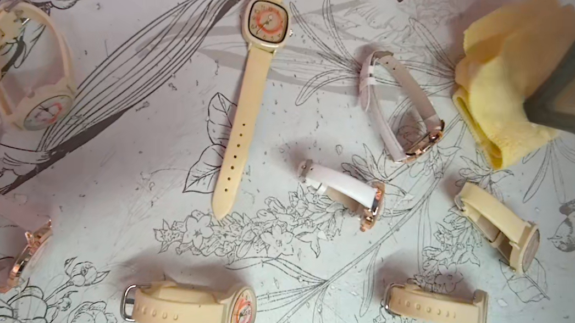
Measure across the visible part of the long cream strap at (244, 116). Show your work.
Real span ≈ 11.3 cm
Opposite edges: (219, 219), (262, 49)
Apparent span = sqrt((262 - 219)^2 + (219 - 49)^2) = 175 px
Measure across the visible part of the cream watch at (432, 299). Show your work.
Real span ≈ 6.0 cm
Opposite edges: (395, 284), (486, 322)
Apparent span = sqrt((486 - 395)^2 + (322 - 284)^2) = 99 px
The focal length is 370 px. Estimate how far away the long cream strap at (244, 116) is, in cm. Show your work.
Distance from the camera = focal length * real span / apparent span = 370 * 11.3 / 175 = 23.9 cm
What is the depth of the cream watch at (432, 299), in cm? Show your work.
Distance from the camera = focal length * real span / apparent span = 370 * 6.0 / 99 = 22.4 cm
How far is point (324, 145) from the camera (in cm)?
26.3
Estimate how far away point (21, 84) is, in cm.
22.6
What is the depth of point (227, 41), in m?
0.258
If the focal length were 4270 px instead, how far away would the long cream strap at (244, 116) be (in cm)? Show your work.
Distance from the camera = focal length * real span / apparent span = 4270 * 11.3 / 175 = 275.7 cm
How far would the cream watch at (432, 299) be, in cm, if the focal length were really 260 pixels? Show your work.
Distance from the camera = focal length * real span / apparent span = 260 * 6.0 / 99 = 15.8 cm
